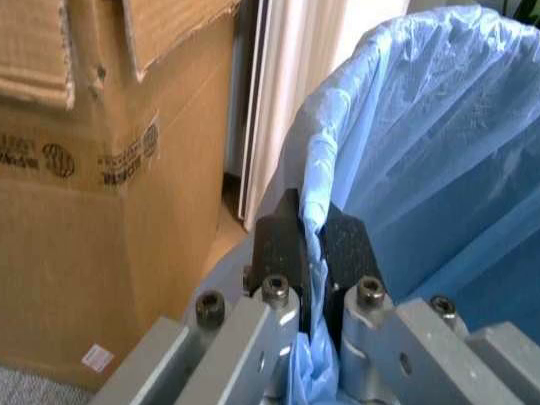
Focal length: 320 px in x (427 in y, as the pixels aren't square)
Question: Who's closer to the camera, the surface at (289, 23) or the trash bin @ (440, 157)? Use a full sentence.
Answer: Between the surface at (289, 23) and the trash bin @ (440, 157), the one closer to the camera is the trash bin @ (440, 157).

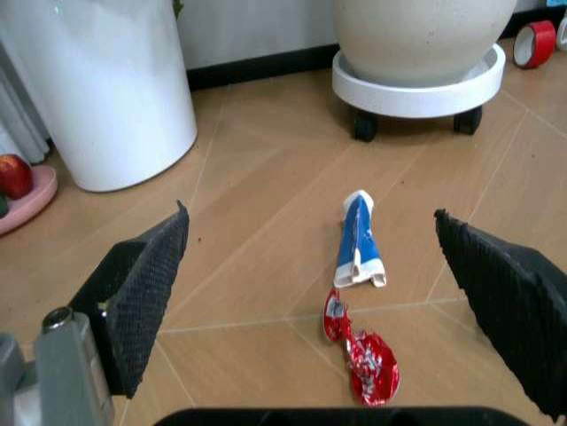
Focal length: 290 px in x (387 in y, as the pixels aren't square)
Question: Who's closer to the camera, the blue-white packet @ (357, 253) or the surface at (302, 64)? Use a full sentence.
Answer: Between the blue-white packet @ (357, 253) and the surface at (302, 64), the one closer to the camera is the blue-white packet @ (357, 253).

